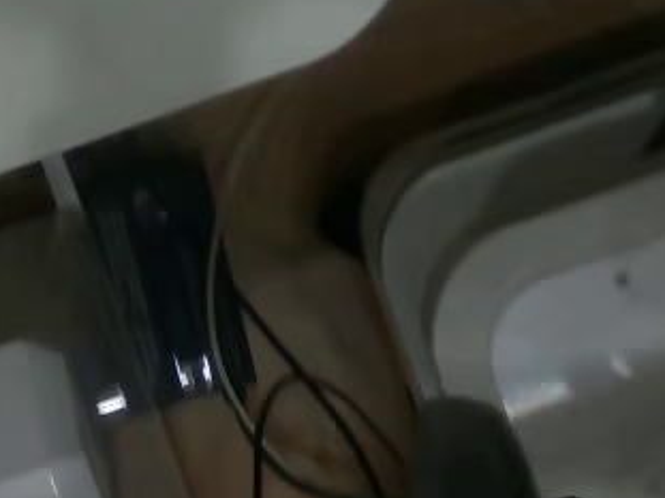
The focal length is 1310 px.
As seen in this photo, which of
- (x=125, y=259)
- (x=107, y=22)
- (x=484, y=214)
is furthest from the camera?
(x=125, y=259)

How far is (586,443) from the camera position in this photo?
84.9 centimetres

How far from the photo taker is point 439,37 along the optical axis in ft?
4.328

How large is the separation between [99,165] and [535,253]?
2.063ft

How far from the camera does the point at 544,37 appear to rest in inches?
52.48

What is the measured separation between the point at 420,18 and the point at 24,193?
0.428 m

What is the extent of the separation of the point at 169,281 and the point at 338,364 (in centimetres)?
21.3

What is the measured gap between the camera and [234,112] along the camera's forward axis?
1316 mm

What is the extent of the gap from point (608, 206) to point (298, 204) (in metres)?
0.593

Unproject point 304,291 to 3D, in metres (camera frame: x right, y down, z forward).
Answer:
(-0.029, 0.045, 1.368)

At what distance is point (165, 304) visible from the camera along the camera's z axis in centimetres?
130.4

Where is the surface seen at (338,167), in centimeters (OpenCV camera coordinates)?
(0.7, -8.3, 134.2)

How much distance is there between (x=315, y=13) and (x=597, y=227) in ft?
1.367

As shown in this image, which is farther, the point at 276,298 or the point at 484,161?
the point at 276,298

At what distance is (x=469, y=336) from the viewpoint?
79.9cm

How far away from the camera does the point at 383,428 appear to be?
1.420 meters

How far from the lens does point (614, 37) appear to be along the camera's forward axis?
1343 mm

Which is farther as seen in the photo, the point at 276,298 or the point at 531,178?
the point at 276,298

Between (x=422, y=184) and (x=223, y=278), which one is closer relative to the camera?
(x=422, y=184)

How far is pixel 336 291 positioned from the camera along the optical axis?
137.4 centimetres

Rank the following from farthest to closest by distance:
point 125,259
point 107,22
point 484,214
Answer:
point 125,259 → point 484,214 → point 107,22

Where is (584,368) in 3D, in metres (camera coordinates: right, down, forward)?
(0.155, 0.074, 0.835)

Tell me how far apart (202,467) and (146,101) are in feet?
3.354
